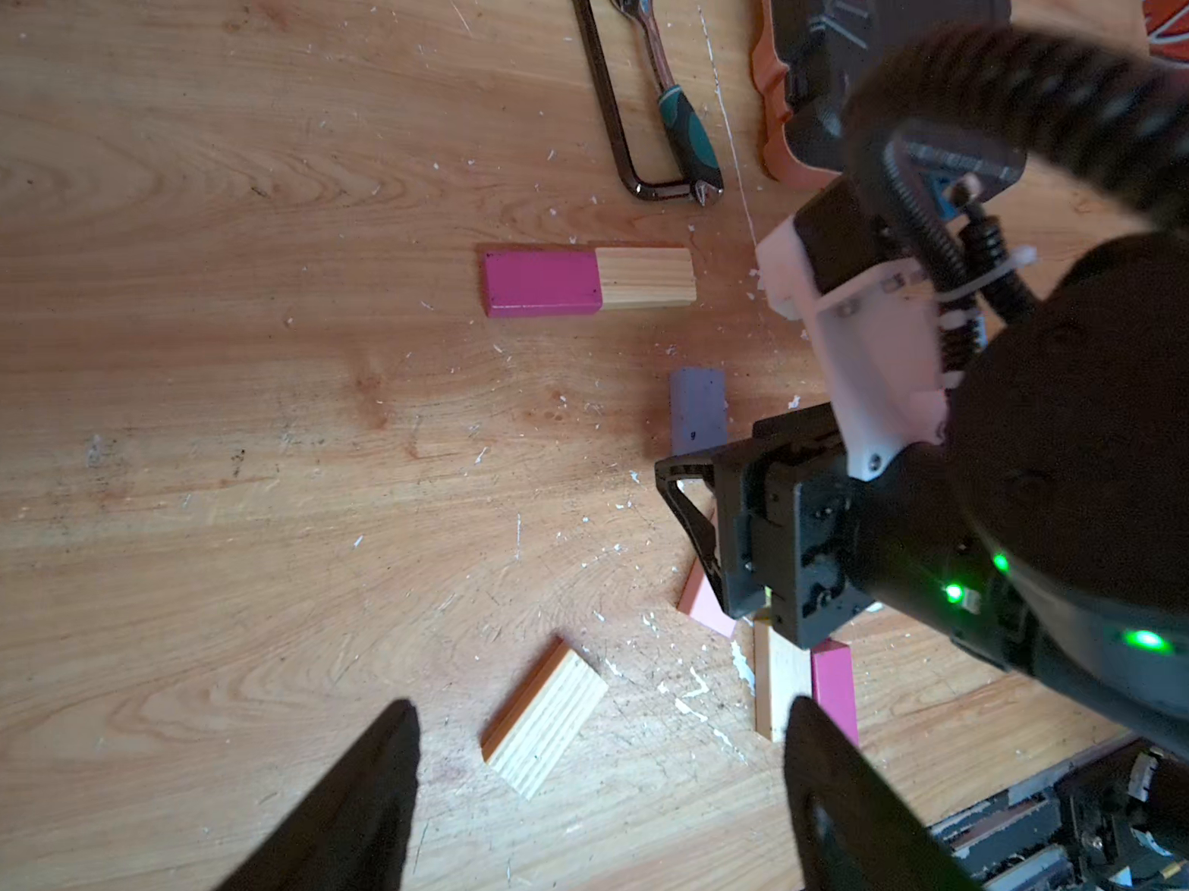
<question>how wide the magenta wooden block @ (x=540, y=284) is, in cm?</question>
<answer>Best guess: 3.2 centimeters.</answer>
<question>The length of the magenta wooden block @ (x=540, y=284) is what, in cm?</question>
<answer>Estimated 5.9 centimeters.</answer>
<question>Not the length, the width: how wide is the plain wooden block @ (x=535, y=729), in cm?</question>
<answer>About 3.4 centimeters, judging by the image.</answer>
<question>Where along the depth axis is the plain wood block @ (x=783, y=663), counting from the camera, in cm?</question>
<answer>Depth: 29.0 centimeters.</answer>
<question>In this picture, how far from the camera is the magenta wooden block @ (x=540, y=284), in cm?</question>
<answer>Maybe 26.2 centimeters.</answer>
